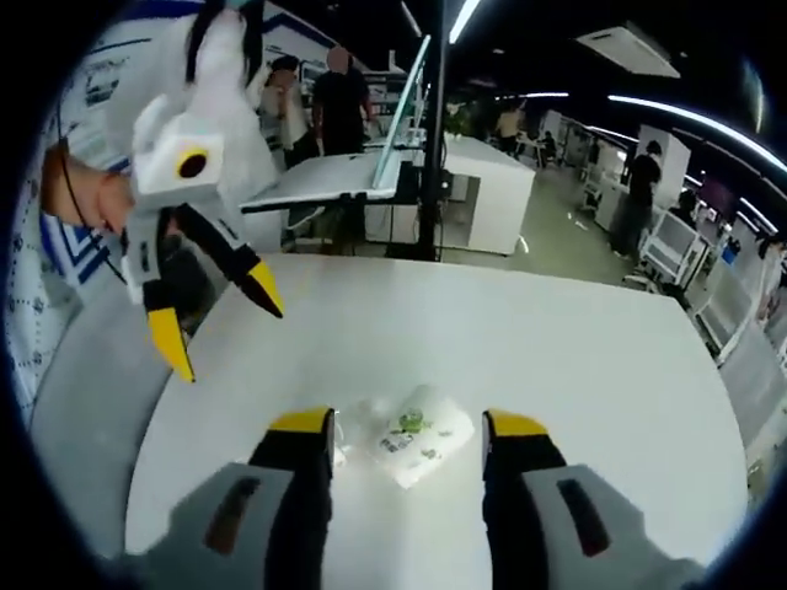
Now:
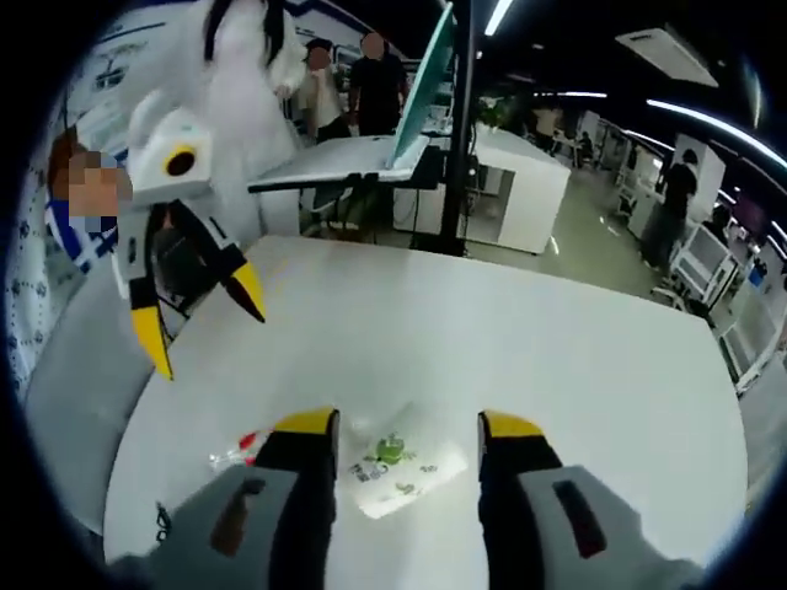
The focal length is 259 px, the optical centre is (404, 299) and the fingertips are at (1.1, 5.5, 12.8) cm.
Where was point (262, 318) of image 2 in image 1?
[280, 314]
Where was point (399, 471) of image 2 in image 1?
[421, 438]
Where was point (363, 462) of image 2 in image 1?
[390, 436]
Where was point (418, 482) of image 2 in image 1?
[439, 447]
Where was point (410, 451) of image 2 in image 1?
[428, 421]
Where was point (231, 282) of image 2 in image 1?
[247, 280]
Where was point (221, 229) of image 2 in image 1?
[232, 230]
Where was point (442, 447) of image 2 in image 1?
[454, 415]
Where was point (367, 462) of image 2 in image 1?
[393, 435]
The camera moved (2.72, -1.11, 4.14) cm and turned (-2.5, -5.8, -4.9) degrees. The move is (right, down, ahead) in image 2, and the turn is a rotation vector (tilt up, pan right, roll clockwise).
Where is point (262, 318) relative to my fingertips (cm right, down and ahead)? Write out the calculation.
Match in image 1: (280, 314)
Lens distortion: too large to triangulate
Estimated depth ≈ 18.8 cm
Right of the camera ≈ -11.6 cm
Down from the camera ≈ 1.6 cm
From the fingertips = (right, down, depth) - fingertips = (-11.6, 1.6, 18.8) - (1.1, 5.5, 12.8) = (-12.7, -3.9, 6.0) cm
Would the fingertips close on that exact spot? no
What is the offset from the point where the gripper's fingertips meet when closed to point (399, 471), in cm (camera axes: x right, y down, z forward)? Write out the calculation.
Match in image 1: (421, 438)
Lens distortion: too large to triangulate
Estimated depth ≈ 14.7 cm
Right of the camera ≈ -0.4 cm
Down from the camera ≈ 11.6 cm
From the fingertips = (right, down, depth) - fingertips = (-0.4, 11.6, 14.7) - (1.1, 5.5, 12.8) = (-1.5, 6.1, 1.9) cm
Would the fingertips close on that exact spot? no
